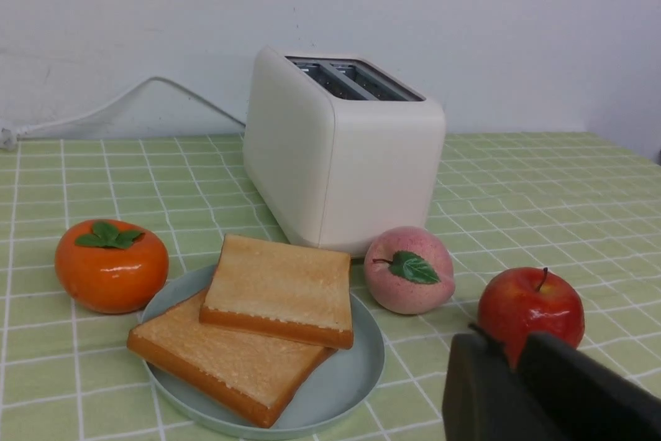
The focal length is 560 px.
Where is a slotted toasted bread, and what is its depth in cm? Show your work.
Location: (279, 290)
Edges: (213, 278), (349, 302)
Size in pixels = √((349 − 213)² + (302 − 278)²) = 138 px
Physical size ≈ 10.7 cm
Distance from the camera = focal length × physical size ÷ size in pixels = 560 × 10.7 ÷ 138 = 43.4 cm
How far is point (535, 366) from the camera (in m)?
0.103
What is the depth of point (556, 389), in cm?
9.6
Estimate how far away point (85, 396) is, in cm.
36.7
